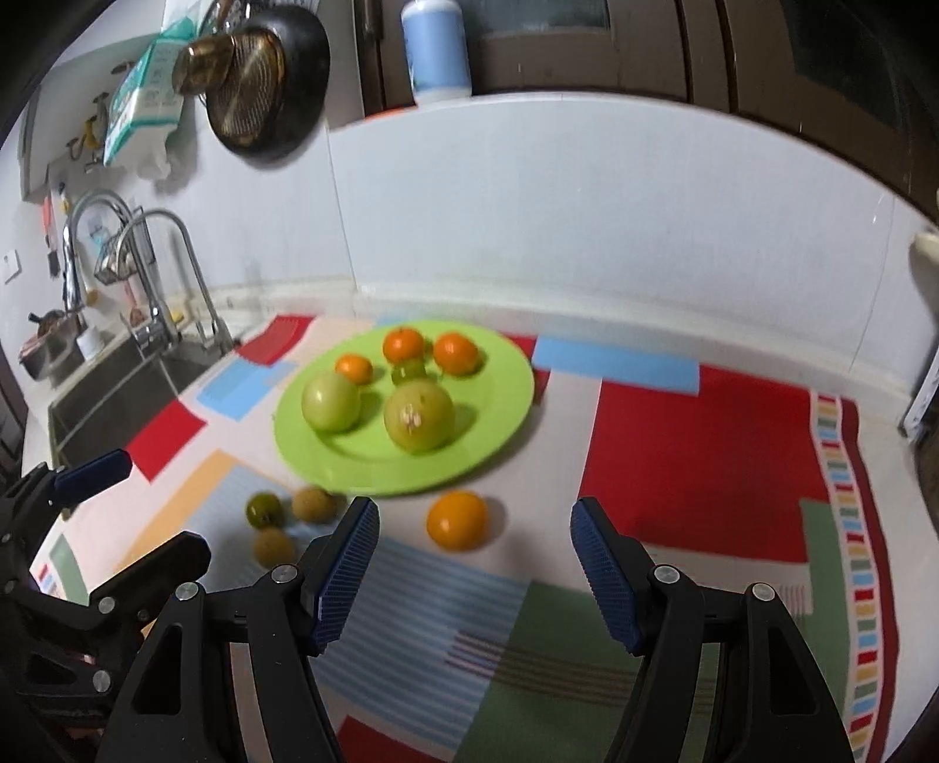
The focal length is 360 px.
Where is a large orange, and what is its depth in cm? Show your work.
Position in the image: (402, 343)
Opposite edges: (383, 349), (423, 339)
Size in the image = √((423 − 383)² + (349 − 339)²) = 41 px
True size ≈ 3.9 cm
Distance = focal length × true size ÷ size in the image = 360 × 3.9 ÷ 41 = 34.2 cm
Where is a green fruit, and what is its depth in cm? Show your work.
Position in the image: (418, 409)
Opposite edges: (385, 427), (453, 404)
Size in the image = √((453 − 385)² + (427 − 404)²) = 72 px
True size ≈ 4.7 cm
Distance = focal length × true size ÷ size in the image = 360 × 4.7 ÷ 72 = 23.5 cm
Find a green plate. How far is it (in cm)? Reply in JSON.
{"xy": [360, 459], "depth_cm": 25.1}
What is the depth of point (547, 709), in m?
0.122
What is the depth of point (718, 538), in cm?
17.9
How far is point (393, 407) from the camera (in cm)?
23.3
